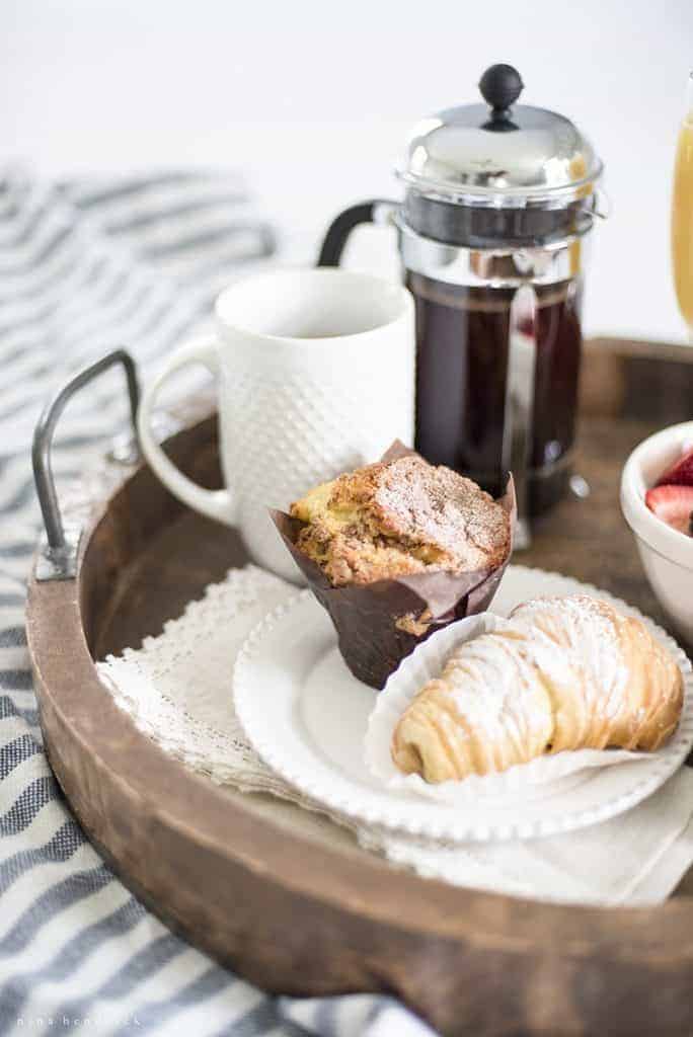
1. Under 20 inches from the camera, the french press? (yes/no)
no
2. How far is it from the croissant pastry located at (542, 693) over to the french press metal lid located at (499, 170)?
around 10.0 inches
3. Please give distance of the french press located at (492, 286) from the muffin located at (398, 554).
around 6.5 inches
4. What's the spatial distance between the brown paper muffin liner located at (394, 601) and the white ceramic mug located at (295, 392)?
around 4.9 inches
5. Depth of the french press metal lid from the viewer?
around 32.5 inches
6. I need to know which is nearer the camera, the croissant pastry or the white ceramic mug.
the croissant pastry
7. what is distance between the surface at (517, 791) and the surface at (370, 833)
around 2.3 inches
